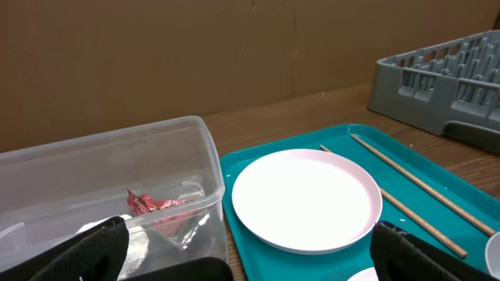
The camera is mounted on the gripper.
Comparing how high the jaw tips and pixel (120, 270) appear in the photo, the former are higher.
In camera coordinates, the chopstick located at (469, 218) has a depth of 29 cm.
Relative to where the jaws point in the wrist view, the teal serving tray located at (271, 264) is 16 cm down.
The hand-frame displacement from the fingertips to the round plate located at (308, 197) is 8 cm right, 15 cm down and 20 cm forward.
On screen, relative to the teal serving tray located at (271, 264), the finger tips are higher.
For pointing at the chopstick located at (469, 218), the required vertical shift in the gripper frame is down.
